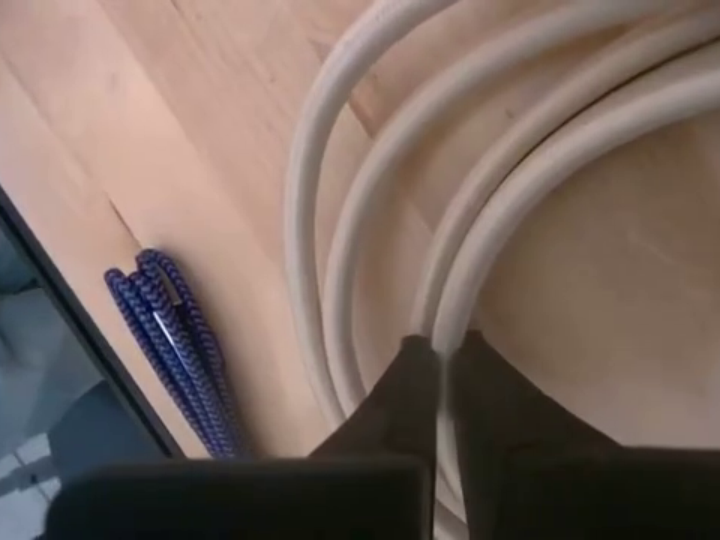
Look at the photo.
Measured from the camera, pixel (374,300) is 109 mm away.
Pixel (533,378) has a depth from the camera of 88 mm.
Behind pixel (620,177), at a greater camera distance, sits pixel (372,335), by 44 mm.
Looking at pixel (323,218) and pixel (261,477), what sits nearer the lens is pixel (261,477).
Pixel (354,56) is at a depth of 80 mm.
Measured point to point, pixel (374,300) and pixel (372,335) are 9 mm apart.
